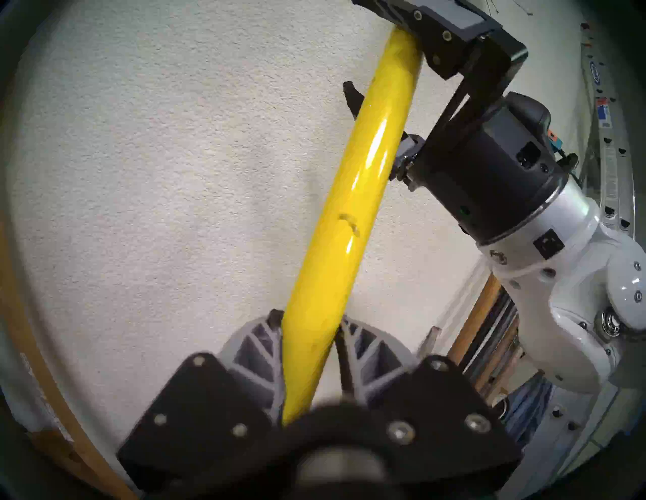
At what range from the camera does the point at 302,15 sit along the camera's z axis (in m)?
0.226

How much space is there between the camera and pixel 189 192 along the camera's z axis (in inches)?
9.38

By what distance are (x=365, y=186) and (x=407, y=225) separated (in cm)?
32.9

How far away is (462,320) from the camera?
656mm

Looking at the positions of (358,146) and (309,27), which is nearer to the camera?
(358,146)

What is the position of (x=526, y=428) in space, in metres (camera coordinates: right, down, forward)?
(0.876, 0.773, 0.803)

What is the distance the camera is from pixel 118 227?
215 millimetres

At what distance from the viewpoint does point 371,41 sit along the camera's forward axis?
0.896 ft

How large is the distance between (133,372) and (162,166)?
25.1 centimetres

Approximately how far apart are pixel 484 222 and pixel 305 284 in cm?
11.5

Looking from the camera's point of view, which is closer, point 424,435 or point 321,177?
point 424,435

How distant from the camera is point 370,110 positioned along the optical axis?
0.115m

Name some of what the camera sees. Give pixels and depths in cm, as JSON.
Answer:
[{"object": "pole", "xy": [326, 278], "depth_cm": 10.4}]

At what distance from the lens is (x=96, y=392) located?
0.243 metres

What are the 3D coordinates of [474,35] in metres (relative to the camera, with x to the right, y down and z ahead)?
(0.071, -0.099, 0.090)

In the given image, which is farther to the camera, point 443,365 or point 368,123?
point 368,123

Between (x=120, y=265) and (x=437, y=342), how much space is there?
0.681 m

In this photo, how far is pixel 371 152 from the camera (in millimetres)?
111
